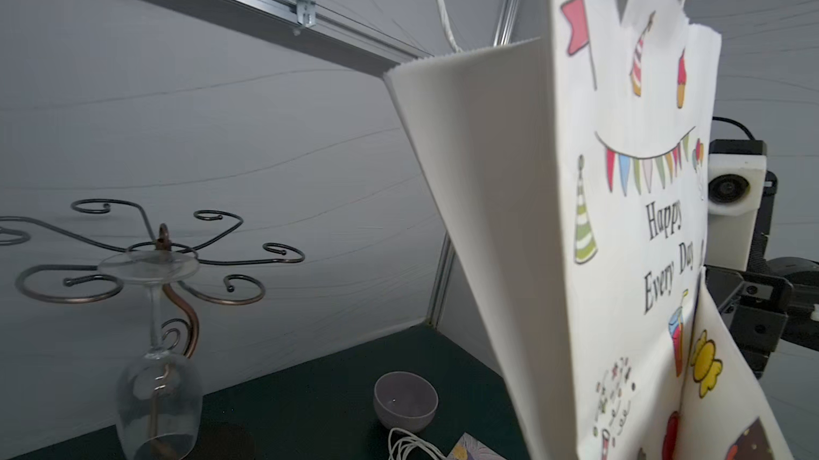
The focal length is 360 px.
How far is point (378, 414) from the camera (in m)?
0.607
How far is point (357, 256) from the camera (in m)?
0.767
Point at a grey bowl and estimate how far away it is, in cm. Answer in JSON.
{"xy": [404, 395], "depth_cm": 67.0}
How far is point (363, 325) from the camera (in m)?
0.853
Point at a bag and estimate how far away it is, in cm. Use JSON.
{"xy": [598, 126], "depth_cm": 10.0}
